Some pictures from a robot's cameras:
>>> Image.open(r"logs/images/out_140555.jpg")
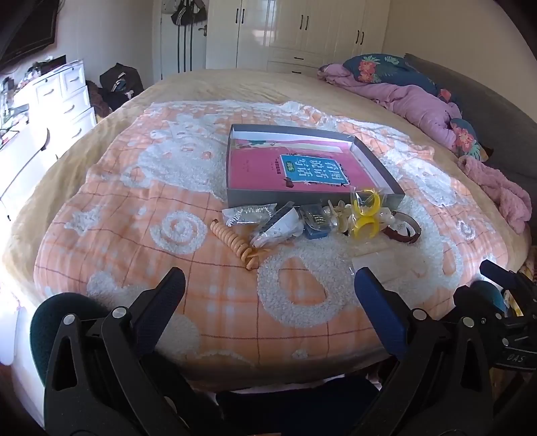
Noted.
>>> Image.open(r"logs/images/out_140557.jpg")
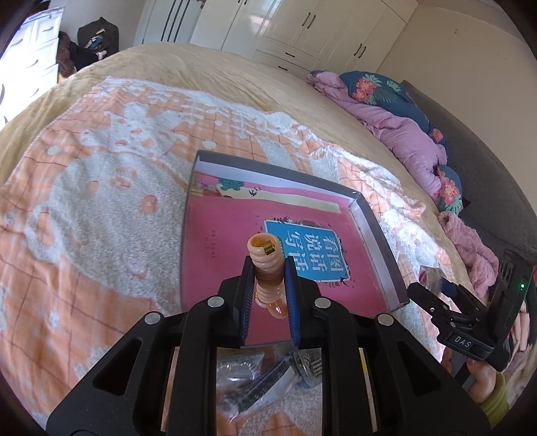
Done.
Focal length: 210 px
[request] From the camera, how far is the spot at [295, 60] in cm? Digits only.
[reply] 202.2
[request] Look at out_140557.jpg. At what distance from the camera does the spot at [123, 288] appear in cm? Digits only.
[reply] 14.4
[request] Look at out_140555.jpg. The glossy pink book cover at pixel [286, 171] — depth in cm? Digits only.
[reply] 36.2
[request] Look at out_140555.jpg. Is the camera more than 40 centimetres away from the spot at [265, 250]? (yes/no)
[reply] no
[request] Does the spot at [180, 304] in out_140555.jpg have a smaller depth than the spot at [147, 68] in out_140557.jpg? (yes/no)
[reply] yes
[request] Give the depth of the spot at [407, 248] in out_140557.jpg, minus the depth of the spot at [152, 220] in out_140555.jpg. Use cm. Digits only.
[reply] 15.5
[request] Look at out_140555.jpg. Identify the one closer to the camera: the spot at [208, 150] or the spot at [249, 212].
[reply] spot at [249, 212]
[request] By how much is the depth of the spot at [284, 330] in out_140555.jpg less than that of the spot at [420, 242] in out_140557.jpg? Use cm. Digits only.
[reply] 25.6
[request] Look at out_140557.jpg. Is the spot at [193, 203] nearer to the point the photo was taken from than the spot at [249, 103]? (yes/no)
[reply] yes
